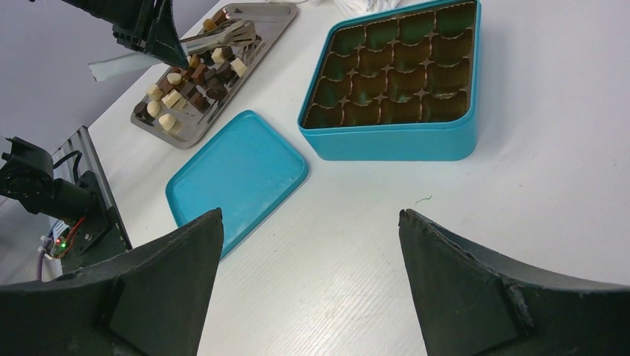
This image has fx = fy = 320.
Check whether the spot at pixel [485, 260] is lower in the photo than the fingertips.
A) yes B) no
A

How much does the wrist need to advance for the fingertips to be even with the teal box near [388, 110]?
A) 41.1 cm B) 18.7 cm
B

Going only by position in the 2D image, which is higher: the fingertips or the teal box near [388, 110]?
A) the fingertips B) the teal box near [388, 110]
B

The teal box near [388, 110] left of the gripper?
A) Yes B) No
B

